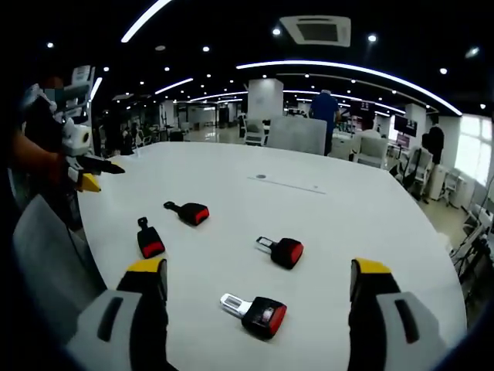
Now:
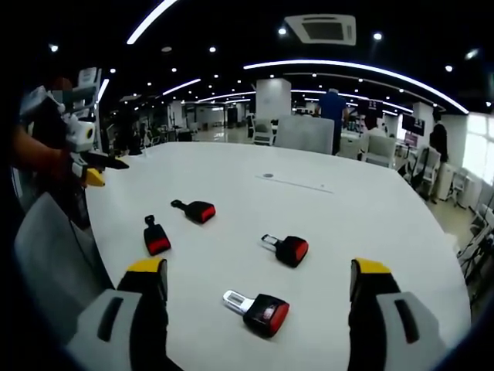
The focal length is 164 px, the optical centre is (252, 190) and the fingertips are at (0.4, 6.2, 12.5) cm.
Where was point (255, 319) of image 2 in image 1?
[254, 322]
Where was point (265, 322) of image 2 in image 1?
[264, 325]
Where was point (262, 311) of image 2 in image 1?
[261, 313]
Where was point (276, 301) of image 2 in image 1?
[274, 304]
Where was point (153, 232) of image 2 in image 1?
[146, 234]
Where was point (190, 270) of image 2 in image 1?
[185, 273]
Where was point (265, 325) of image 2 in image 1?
[265, 328]
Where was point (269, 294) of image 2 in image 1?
[267, 297]
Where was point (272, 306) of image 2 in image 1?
[270, 308]
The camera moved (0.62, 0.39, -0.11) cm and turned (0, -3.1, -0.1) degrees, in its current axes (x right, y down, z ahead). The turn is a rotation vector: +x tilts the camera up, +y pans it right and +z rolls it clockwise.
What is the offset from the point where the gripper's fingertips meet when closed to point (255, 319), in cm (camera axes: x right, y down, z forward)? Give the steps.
Match in image 1: (254, 322)
Lens distortion: too large to triangulate
Estimated depth ≈ 14.8 cm
Right of the camera ≈ 0.3 cm
Down from the camera ≈ 14.9 cm
From the fingertips = (right, down, depth) - fingertips = (0.3, 14.9, 14.8) - (0.4, 6.2, 12.5) = (-0.1, 8.7, 2.3) cm
Between the fingers? no
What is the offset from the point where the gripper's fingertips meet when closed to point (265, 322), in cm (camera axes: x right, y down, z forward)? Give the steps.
Match in image 1: (264, 325)
Lens distortion: too large to triangulate
Estimated depth ≈ 14.3 cm
Right of the camera ≈ 1.4 cm
Down from the camera ≈ 15.1 cm
From the fingertips = (right, down, depth) - fingertips = (1.4, 15.1, 14.3) - (0.4, 6.2, 12.5) = (1.0, 8.9, 1.8) cm
Between the fingers? no
